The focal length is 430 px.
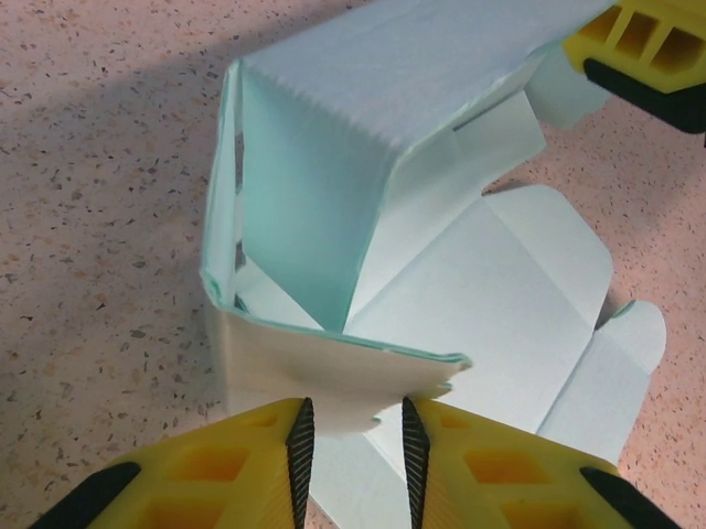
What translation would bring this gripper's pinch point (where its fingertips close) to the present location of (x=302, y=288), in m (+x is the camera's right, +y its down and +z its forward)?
(-0.013, -0.029, 0.005)

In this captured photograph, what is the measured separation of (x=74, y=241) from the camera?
0.512 feet

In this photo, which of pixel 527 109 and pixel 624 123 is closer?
pixel 527 109

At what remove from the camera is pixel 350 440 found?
0.560 feet

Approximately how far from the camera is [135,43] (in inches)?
7.51

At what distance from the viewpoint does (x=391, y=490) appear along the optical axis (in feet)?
0.559

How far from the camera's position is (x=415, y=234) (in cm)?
21.4

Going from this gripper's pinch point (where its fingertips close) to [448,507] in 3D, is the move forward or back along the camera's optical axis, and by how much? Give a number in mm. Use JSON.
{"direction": "back", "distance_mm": 38}

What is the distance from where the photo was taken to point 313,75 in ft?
0.248

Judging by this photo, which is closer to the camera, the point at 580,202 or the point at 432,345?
the point at 432,345

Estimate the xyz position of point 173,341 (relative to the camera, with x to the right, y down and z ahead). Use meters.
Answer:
(-0.066, 0.029, 0.158)

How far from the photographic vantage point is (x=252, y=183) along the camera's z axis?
9.3 cm

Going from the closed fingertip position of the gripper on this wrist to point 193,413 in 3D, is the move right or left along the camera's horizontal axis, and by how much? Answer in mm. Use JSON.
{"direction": "left", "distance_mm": 58}

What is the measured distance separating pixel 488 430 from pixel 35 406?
0.463 feet

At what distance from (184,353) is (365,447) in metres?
0.080

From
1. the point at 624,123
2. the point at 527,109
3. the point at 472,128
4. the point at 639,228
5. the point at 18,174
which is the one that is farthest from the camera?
the point at 624,123

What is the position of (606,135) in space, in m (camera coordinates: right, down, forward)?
(0.187, -0.095, 0.314)

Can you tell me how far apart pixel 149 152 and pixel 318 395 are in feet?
0.440

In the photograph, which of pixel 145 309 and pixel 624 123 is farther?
pixel 624 123

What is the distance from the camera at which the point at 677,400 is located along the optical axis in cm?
25.2

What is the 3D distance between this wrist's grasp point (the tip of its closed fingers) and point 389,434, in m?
0.094

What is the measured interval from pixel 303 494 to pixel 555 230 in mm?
230

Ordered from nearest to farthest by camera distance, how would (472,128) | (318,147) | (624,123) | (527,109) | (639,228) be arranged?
(318,147)
(472,128)
(527,109)
(639,228)
(624,123)

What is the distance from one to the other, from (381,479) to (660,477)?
167mm

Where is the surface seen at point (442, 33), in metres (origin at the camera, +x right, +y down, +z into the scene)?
(0.019, -0.048, 0.088)

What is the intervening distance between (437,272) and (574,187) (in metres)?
0.133

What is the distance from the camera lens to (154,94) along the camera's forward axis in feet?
0.612
